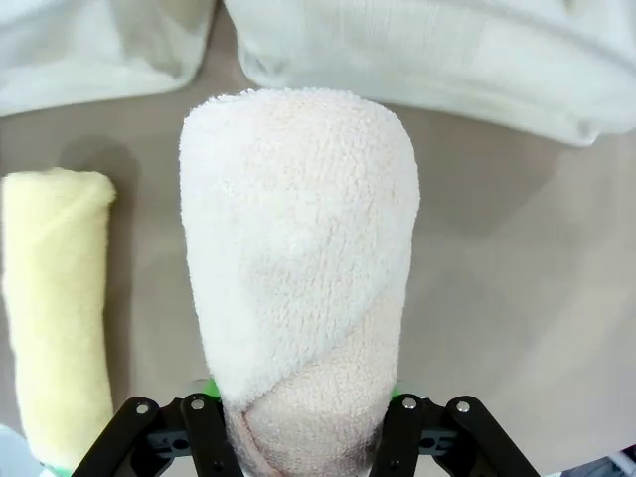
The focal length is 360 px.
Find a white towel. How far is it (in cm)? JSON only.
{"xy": [301, 189], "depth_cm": 7.6}
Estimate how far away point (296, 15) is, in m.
0.145
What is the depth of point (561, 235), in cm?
22.9
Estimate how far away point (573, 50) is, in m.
0.127
